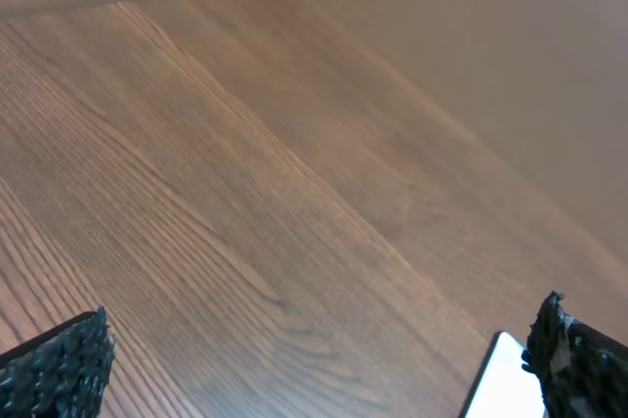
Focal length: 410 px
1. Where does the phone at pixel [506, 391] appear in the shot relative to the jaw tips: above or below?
below
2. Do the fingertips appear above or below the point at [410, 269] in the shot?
below
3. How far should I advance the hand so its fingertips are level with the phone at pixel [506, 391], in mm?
223 mm
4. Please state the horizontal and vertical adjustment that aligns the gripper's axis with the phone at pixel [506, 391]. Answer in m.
right by 0.209 m / down by 0.308 m
